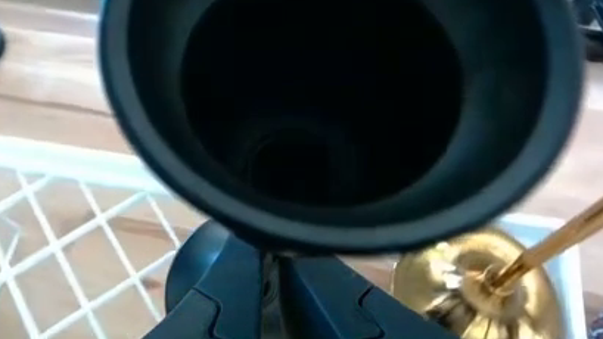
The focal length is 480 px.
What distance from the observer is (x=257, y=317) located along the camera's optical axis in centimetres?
6.7

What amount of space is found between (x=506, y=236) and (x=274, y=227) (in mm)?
190

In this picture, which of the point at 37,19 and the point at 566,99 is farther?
the point at 37,19

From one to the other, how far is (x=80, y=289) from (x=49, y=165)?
0.15m

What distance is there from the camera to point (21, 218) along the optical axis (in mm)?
366

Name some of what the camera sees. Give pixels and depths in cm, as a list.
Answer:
- black candle stick holder (339, 72): 9.5 cm
- gold holder (485, 283): 19.9 cm

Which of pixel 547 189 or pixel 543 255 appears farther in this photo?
pixel 547 189

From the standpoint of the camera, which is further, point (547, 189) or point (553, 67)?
point (547, 189)

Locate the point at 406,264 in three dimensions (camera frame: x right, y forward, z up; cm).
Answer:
(4.4, 21.6, -4.1)

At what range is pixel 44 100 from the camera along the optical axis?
41.9cm

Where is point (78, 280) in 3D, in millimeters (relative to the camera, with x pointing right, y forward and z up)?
(-170, 347, -85)

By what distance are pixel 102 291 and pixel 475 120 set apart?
0.34 metres

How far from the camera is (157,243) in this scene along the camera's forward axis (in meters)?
0.36

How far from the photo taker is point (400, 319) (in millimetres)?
69

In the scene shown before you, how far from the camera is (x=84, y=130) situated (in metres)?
0.41

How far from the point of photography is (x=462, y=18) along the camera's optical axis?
75mm

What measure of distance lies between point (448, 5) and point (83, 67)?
0.44m

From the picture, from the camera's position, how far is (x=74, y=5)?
0.47 meters
